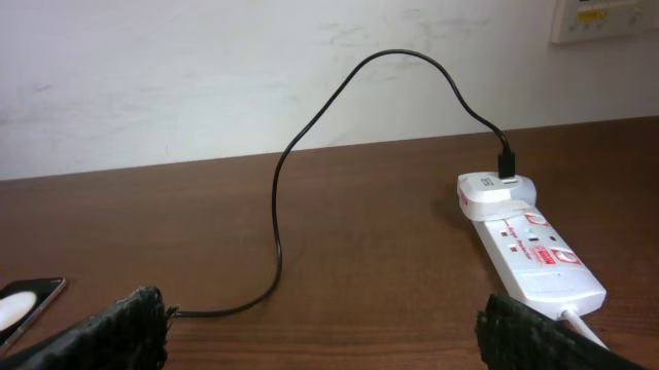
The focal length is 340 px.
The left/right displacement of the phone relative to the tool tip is 326 mm to the left.
